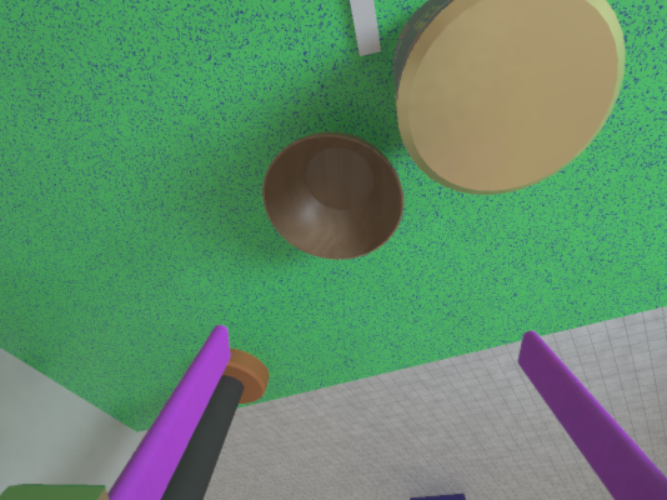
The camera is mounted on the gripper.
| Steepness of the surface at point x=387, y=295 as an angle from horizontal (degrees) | 0 deg |
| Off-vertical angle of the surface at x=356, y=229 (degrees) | 34 deg |
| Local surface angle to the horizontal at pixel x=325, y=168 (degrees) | 0 deg |
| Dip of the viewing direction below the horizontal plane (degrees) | 51 deg |
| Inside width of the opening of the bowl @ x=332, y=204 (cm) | 9.3 centimeters |
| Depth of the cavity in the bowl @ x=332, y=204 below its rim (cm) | 3.7 centimeters |
